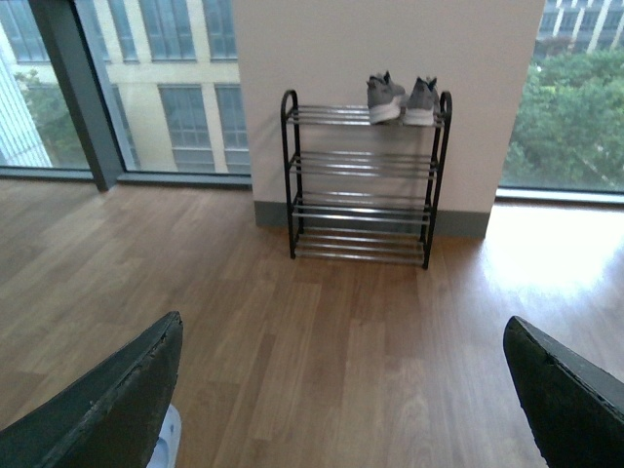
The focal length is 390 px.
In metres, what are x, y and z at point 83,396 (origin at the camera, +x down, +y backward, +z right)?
(0.028, -0.069, -0.041)

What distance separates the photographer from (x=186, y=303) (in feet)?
3.840

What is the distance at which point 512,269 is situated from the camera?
1.250 m

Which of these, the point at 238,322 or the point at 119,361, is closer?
the point at 119,361

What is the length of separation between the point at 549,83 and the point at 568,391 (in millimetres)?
1744

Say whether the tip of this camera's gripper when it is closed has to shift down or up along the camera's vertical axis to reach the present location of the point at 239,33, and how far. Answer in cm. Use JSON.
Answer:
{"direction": "up", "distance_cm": 64.6}

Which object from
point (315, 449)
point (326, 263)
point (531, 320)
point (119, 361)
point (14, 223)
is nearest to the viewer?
point (119, 361)

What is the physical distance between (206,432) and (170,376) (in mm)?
856

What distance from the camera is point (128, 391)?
0.244ft

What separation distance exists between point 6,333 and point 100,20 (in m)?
1.272

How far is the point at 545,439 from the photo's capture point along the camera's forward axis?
3.31 inches

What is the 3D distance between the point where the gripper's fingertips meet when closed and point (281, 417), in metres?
0.847

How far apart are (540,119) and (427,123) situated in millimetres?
788

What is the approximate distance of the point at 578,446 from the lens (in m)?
0.076

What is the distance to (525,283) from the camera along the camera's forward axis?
119.4 cm

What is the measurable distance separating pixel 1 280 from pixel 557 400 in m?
1.647

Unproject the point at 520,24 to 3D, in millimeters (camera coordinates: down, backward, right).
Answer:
(-585, -1051, 568)

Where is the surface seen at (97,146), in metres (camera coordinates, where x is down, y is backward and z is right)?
(-0.423, -1.772, -0.990)

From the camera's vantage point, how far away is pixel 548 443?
3.28 inches

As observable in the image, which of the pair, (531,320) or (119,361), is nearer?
(119,361)

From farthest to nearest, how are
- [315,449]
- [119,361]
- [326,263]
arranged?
[326,263], [315,449], [119,361]

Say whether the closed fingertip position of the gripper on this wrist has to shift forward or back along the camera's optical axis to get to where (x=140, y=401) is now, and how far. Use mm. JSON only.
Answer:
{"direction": "back", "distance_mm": 21}

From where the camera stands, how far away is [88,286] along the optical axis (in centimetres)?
126.0

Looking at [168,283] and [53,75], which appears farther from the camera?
[53,75]

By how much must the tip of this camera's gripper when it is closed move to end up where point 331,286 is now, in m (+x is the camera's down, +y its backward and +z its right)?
(0.125, -1.109, 0.050)

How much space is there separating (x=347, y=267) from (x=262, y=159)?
1.601 ft

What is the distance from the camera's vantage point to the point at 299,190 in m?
1.420
